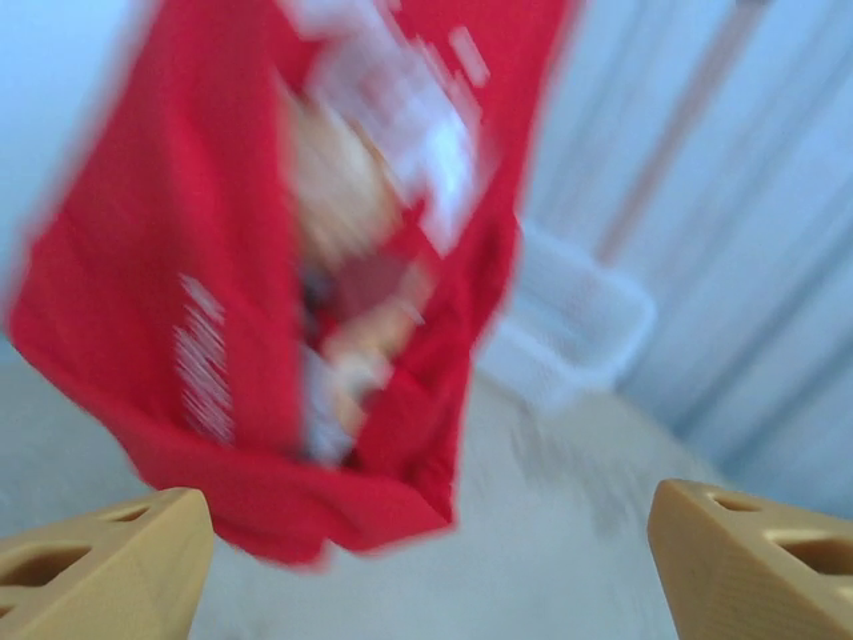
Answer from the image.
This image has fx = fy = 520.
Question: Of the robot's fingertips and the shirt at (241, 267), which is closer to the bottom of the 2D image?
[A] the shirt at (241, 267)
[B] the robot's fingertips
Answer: [B] the robot's fingertips

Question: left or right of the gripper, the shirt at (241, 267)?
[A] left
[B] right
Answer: [A] left

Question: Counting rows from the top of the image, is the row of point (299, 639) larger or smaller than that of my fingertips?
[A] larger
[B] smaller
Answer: [A] larger

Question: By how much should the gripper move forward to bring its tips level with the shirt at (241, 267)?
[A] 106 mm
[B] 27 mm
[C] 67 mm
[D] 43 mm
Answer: [A] 106 mm

